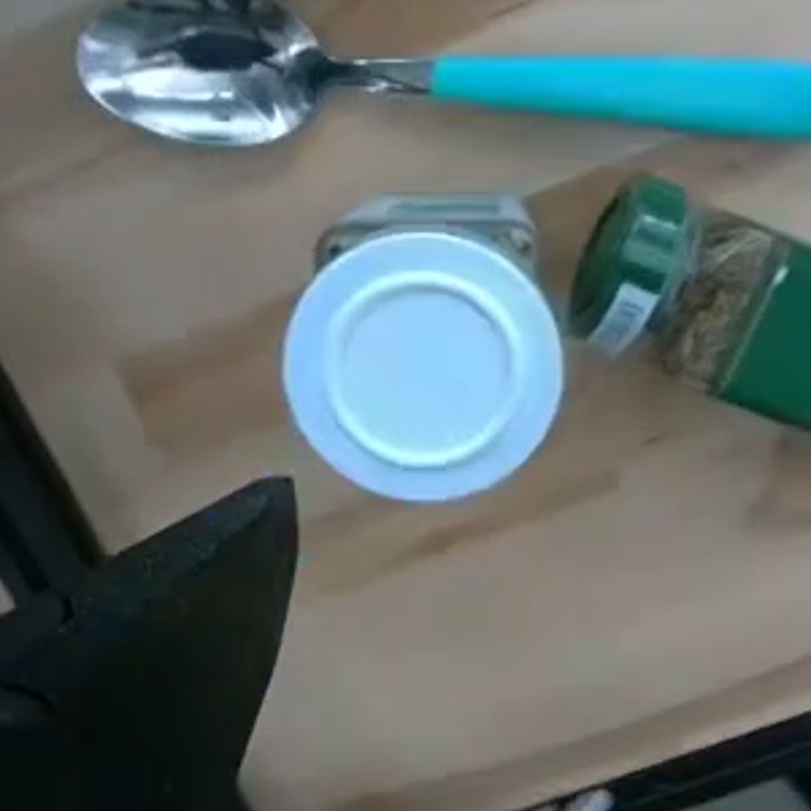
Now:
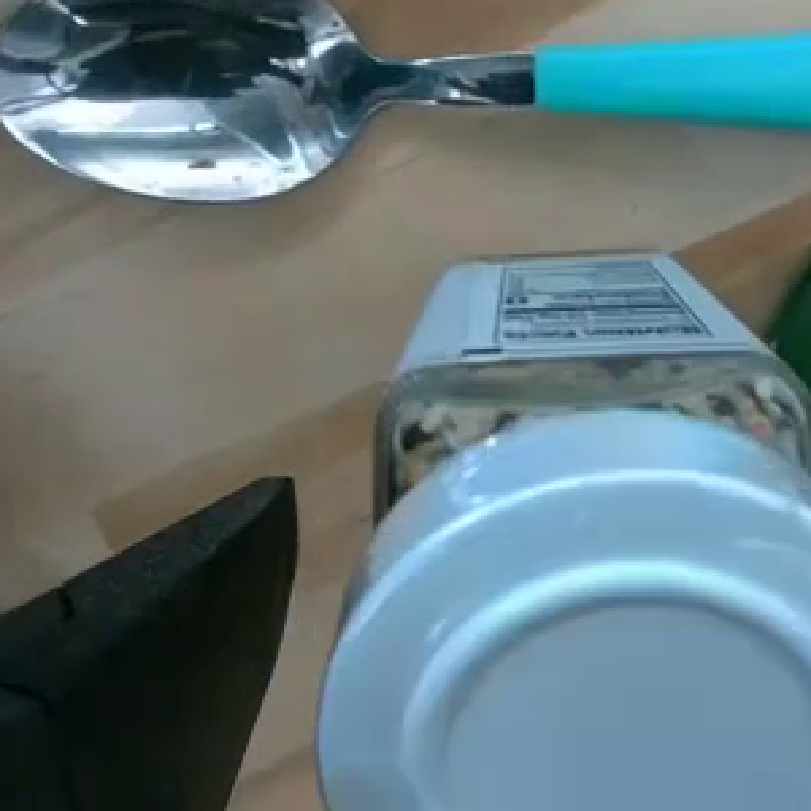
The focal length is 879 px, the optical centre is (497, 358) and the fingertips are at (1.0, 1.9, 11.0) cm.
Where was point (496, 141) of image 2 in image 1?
[407, 117]
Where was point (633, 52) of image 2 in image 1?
[496, 63]
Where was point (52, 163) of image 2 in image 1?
[113, 113]
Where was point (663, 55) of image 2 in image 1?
[513, 67]
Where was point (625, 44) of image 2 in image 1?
[493, 58]
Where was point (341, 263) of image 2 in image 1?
[302, 195]
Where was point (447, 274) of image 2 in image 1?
[371, 201]
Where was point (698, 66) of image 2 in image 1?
[535, 75]
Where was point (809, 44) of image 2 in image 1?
[605, 66]
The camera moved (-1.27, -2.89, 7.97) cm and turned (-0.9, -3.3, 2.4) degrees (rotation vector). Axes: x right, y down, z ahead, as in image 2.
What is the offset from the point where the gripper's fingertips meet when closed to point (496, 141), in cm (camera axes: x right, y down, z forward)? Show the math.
Same point in image 1: (407, 117)
Lens distortion: small
Without the rotation = (407, 117) rotated by (0.9, 3.3, -2.4) degrees = (447, 106)
Shift in x = 447 - 496 = -49 px
Pixels from centre = 447 - 497 = -50 px
Depth = (focal length * move right - pixels from centre * move ahead) / shift = (879 * (-1.27) - (-50) * 7.97) / (-49) = (-1116.33 - (-398.5)) / (-49) = -717.83 / (-49) = 14.6 cm
Right of the camera = (x - centre x) * depth / focal length = (496 - 497) * 14.6 / 879 = 0.0 cm
Down from the camera = (y - centre y) * depth / focal length = (141 - 358) * 14.6 / 879 = -3.6 cm
Offset = (right, down, depth) - fingertips = (0.0, -3.6, 14.6) - (1.0, 1.9, 11.0) = (-1.0, -5.5, 3.6) cm
Is that point where the fingertips would close? no
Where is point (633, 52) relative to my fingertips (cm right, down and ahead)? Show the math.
Same point in image 1: (496, 63)
Lens distortion: small
Without the rotation = (496, 63) rotated by (0.9, 3.3, -2.4) degrees = (534, 46)
Shift in x = 534 - 633 = -99 px
Pixels from centre = 534 - 497 = 37 px
Depth = (focal length * move right - pixels from centre * move ahead) / shift = (879 * (-1.27) - 37 * 7.97) / (-99) = (-1116.33 - 294.89) / (-99) = -1411.22 / (-99) = 14.3 cm
Right of the camera = (x - centre x) * depth / focal length = (633 - 497) * 14.3 / 879 = 2.2 cm
Down from the camera = (y - centre y) * depth / focal length = (52 - 358) * 14.3 / 879 = -5.0 cm
Offset = (right, down, depth) - fingertips = (2.2, -5.0, 14.3) - (1.0, 1.9, 11.0) = (1.2, -6.9, 3.3) cm
Is that point where the fingertips would close? no
